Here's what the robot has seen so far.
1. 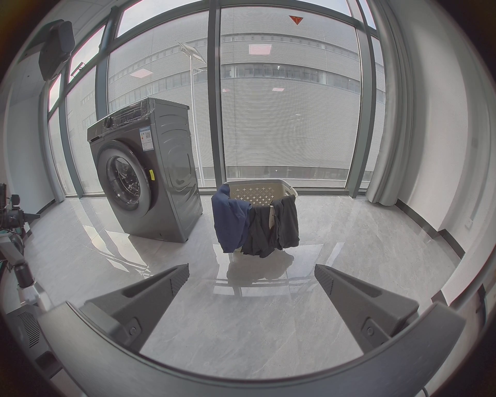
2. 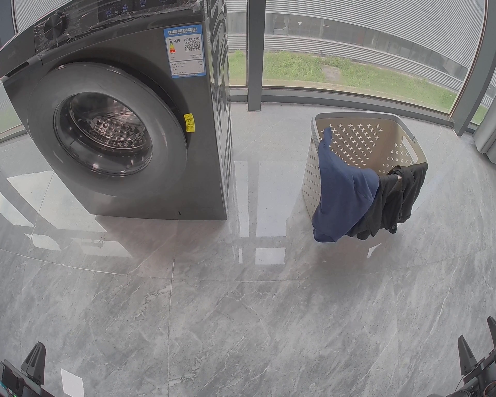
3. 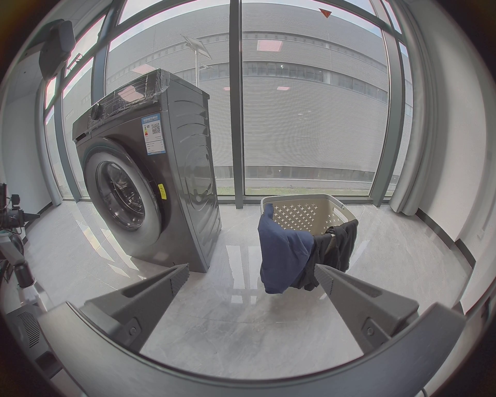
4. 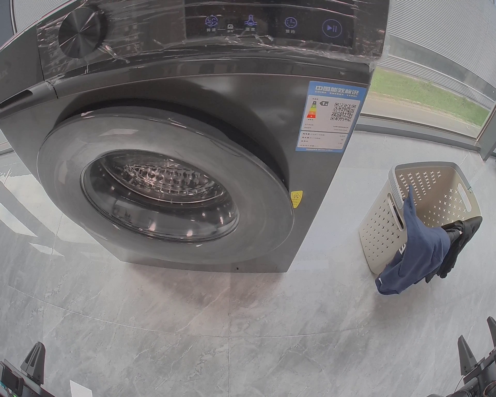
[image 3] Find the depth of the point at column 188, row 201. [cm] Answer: The range from the camera to the point at column 188, row 201 is 45.6 centimetres.
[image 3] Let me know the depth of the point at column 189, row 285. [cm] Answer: The z-distance from the camera to the point at column 189, row 285 is 55.8 centimetres.
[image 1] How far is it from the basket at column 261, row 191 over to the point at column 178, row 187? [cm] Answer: The distance from the basket at column 261, row 191 to the point at column 178, row 187 is 50.0 centimetres.
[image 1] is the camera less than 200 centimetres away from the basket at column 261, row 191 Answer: yep
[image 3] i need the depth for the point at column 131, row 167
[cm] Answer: The depth at the point at column 131, row 167 is 30.3 centimetres.
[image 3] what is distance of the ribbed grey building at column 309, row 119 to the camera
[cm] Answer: The depth at the ribbed grey building at column 309, row 119 is 92.8 centimetres.
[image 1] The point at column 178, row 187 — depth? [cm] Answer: As far as I can tell, the point at column 178, row 187 is 71.8 centimetres from the camera.
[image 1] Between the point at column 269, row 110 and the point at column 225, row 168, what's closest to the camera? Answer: The point at column 269, row 110 and the point at column 225, row 168 differ in depth, and the closer of them is the point at column 269, row 110.
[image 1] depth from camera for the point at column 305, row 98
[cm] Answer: The depth at the point at column 305, row 98 is 100.8 centimetres.
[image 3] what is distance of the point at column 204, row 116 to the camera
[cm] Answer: From the lens, the point at column 204, row 116 is about 54.6 centimetres away.
